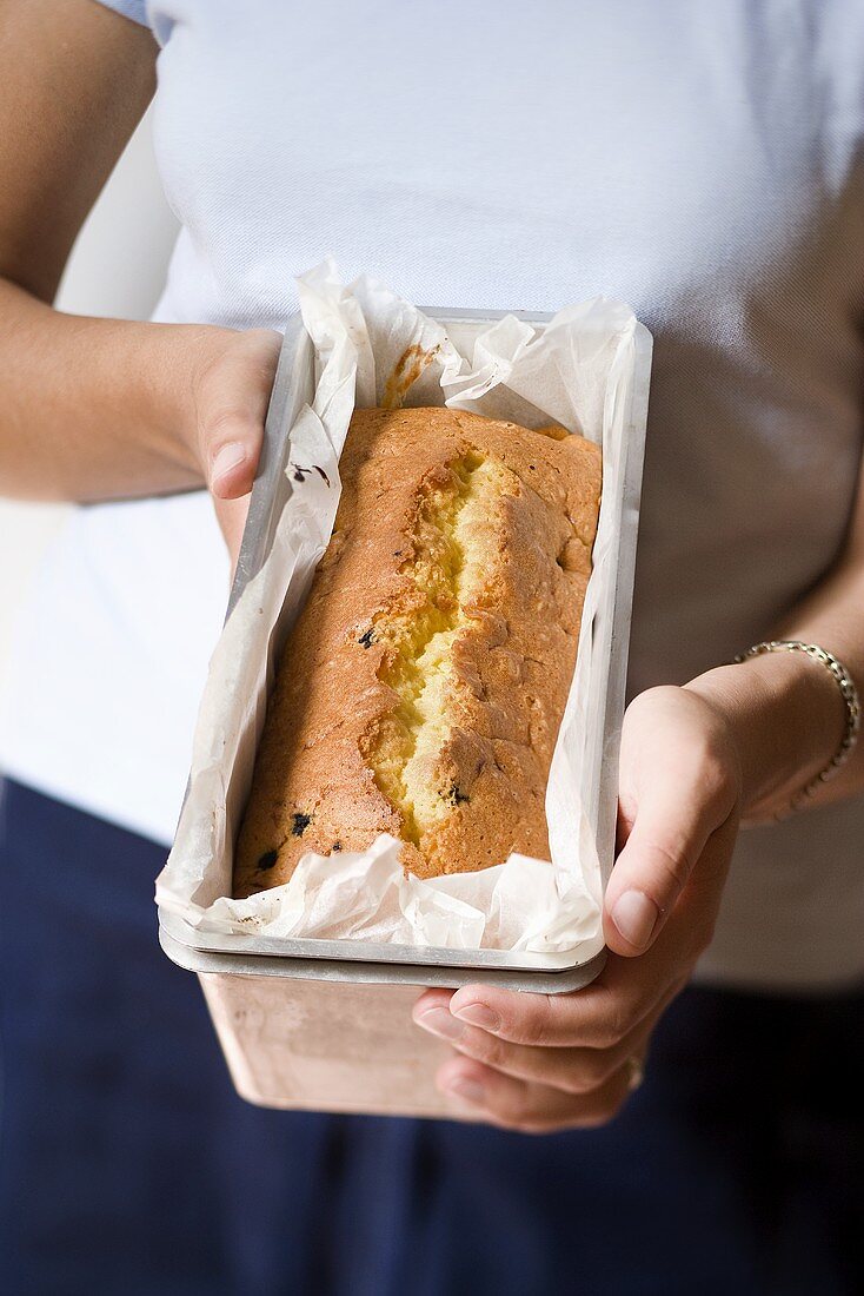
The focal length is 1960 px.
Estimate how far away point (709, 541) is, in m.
0.670
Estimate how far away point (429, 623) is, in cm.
59.4
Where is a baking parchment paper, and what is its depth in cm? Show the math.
Location: (245, 663)
Opposite edges: (359, 938), (489, 326)
Size in pixels = √((489 − 359)² + (938 − 326)²) = 626 px
Actual size ≈ 17.8 cm
Distance from the camera = focal length × actual size / size in pixels = 1960 × 17.8 / 626 = 55.7 cm
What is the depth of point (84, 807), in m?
0.754
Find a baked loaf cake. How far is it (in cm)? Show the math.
Location: (429, 649)
Opposite edges: (359, 847), (511, 424)
Size in pixels = √((511 − 359)² + (847 − 424)²) = 449 px
Actual size ≈ 13.4 cm
Distance from the camera = focal length × actual size / size in pixels = 1960 × 13.4 / 449 = 58.5 cm
